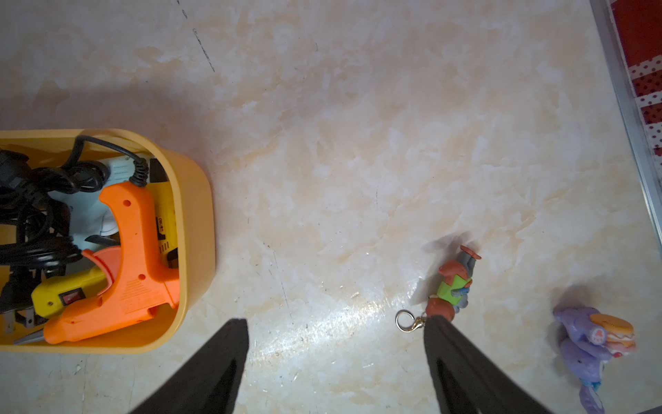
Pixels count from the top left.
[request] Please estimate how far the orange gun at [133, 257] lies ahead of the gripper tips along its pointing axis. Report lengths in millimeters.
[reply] 85 millimeters
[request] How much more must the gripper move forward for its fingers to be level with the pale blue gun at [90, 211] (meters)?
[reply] 0.129 meters
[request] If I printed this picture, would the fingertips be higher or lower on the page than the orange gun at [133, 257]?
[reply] Lower
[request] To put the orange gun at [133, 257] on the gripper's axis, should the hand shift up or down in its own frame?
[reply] Down
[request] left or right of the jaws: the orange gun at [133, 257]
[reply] Left
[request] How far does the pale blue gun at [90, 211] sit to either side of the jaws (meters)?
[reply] Left 0.232 meters
